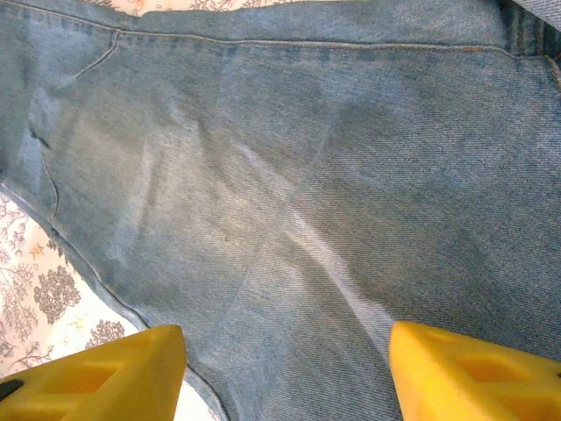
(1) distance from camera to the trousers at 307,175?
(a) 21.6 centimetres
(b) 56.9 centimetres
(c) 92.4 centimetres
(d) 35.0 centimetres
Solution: (a)
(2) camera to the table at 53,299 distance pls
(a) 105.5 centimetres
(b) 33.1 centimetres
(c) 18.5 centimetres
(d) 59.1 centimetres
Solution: (b)
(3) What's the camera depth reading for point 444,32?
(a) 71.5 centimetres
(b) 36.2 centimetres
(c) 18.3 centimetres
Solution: (c)
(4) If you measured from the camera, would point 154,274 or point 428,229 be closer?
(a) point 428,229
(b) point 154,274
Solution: (a)
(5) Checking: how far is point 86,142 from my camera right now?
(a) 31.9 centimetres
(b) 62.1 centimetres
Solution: (a)
